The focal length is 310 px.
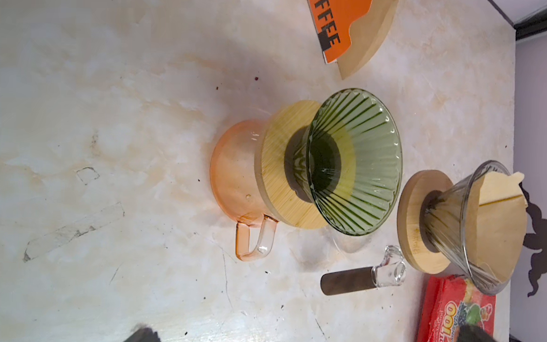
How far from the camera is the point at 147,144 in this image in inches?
11.41

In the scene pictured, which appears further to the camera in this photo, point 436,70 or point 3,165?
point 436,70

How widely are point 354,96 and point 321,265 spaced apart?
0.228 m

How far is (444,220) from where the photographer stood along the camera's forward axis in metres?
0.261

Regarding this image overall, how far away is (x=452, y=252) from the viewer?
257 millimetres

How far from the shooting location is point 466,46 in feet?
1.928

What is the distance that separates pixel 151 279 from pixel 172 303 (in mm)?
29

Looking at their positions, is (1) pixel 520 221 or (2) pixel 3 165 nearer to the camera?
(2) pixel 3 165

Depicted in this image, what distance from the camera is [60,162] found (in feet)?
0.848

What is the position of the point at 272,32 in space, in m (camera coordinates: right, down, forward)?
(0.001, -0.148, 0.360)

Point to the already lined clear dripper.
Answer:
(451, 226)

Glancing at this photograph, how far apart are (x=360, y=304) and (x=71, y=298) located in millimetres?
324

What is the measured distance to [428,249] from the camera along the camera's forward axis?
297 millimetres

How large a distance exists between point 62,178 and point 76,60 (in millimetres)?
88

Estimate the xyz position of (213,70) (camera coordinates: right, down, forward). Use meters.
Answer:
(-0.058, -0.094, 0.323)

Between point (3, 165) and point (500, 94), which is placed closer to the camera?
point (3, 165)

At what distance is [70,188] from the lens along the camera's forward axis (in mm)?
261

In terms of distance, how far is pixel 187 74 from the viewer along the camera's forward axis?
0.309m
